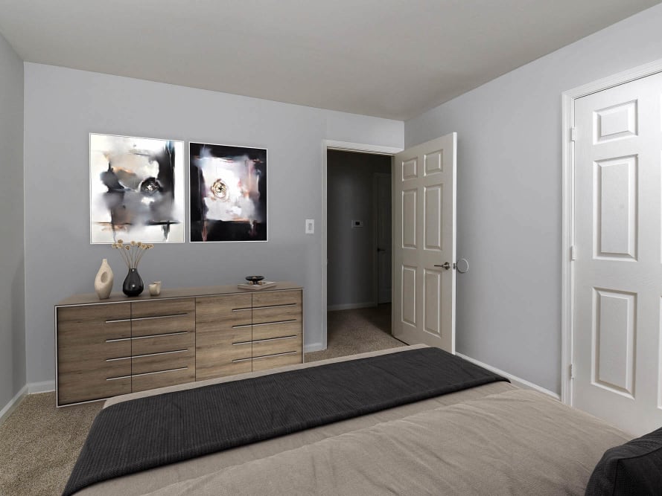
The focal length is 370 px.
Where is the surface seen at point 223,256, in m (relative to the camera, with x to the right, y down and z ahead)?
(-1.01, 0.08, 3.44)

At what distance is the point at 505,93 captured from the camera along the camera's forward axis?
10.1ft

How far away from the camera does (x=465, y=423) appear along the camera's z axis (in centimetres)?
119

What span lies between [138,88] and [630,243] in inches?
149

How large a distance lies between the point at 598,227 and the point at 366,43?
197 cm

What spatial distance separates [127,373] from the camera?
262 cm

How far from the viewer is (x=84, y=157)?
2.94 meters

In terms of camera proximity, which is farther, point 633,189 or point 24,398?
point 24,398

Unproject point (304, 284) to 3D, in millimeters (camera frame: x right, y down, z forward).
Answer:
(-280, 379, 3823)

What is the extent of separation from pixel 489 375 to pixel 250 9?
7.71 feet

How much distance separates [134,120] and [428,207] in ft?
9.10

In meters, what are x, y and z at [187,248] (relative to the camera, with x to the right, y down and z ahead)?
(-1.29, 0.01, 3.29)

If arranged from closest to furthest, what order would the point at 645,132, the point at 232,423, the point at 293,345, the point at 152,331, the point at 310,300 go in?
1. the point at 232,423
2. the point at 645,132
3. the point at 152,331
4. the point at 293,345
5. the point at 310,300

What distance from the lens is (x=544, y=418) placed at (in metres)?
1.25

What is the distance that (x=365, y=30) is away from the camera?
2.39 meters

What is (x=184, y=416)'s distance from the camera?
126 centimetres

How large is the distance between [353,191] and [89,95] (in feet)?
12.5

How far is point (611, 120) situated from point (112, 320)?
11.7 ft

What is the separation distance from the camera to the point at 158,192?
3147mm

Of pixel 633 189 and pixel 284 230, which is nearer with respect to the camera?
pixel 633 189

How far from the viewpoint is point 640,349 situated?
7.27ft

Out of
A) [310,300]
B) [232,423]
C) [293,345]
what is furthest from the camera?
[310,300]

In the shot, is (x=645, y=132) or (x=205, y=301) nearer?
(x=645, y=132)
